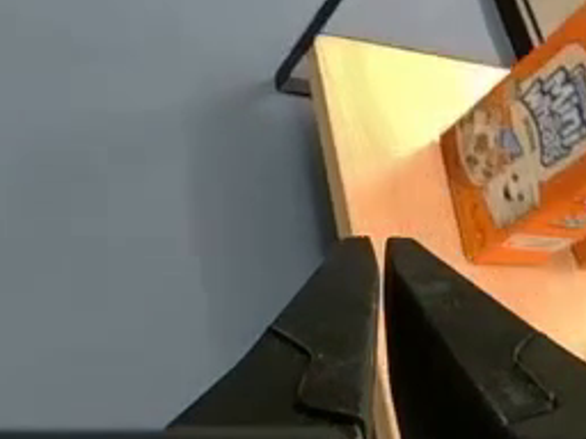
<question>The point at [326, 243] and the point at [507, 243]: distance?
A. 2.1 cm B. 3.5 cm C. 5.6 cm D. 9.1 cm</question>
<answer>D</answer>
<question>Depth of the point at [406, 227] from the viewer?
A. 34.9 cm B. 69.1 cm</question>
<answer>A</answer>
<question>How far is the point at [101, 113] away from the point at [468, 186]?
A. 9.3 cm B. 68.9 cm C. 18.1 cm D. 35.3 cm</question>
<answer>C</answer>
